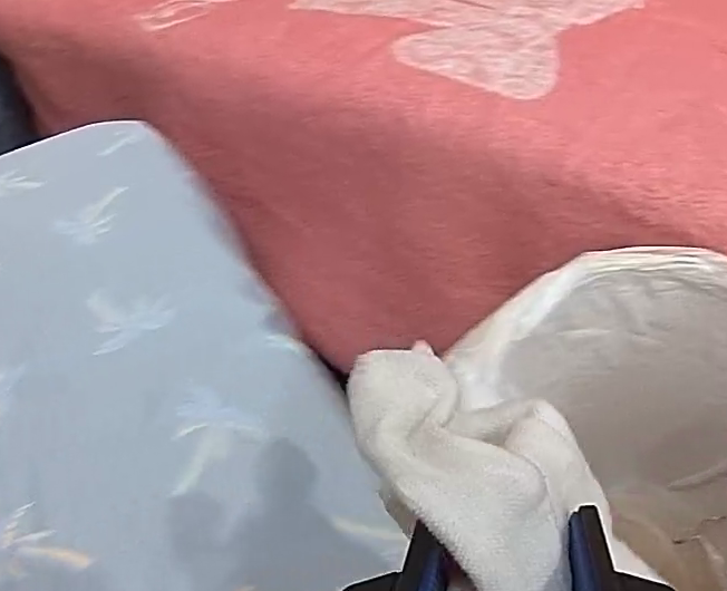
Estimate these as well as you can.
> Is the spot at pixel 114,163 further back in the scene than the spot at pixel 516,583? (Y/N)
Y.
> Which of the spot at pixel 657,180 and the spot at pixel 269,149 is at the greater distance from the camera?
spot at pixel 269,149
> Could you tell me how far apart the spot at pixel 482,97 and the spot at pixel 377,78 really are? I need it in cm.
6.7
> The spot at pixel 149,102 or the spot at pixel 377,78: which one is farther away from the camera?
spot at pixel 149,102
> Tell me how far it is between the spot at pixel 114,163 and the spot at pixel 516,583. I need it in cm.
40.1
